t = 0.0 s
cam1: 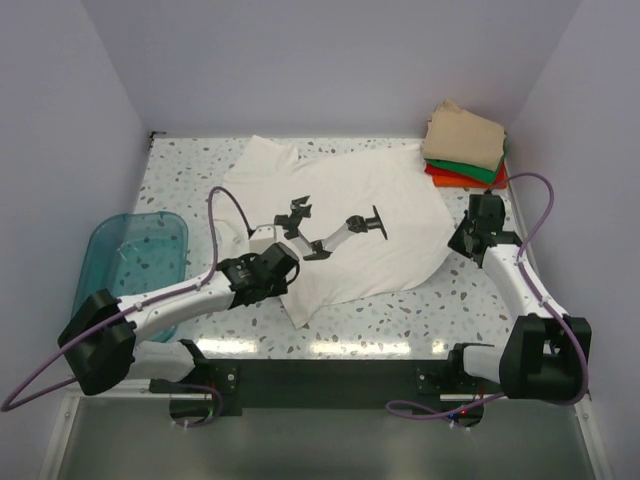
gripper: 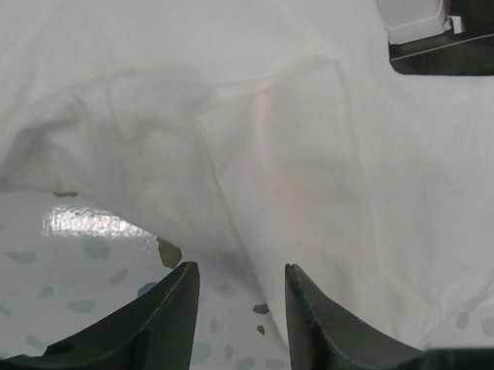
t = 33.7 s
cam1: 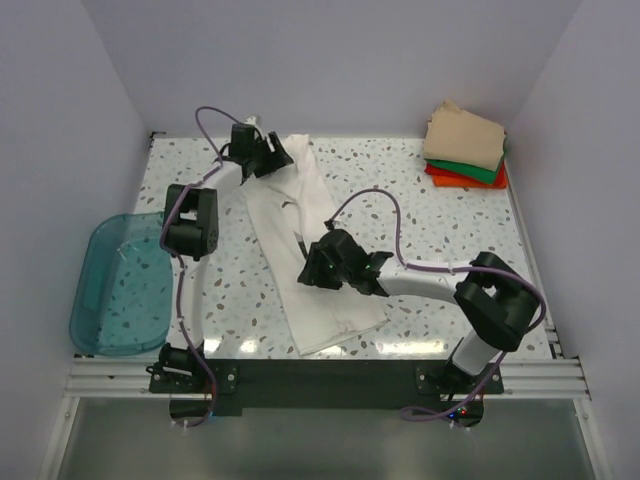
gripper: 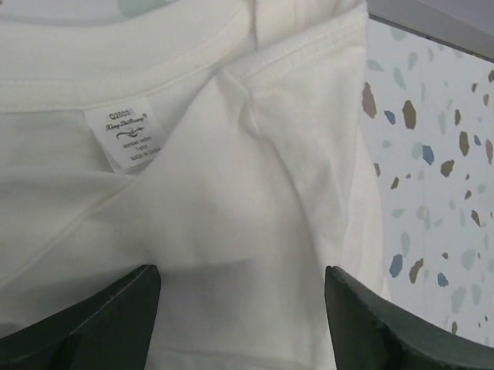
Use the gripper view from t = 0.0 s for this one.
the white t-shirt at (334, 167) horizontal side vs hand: Right.
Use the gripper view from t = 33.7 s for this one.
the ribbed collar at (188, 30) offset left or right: Left 23 mm.
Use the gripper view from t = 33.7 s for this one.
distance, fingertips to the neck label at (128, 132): 70 mm.
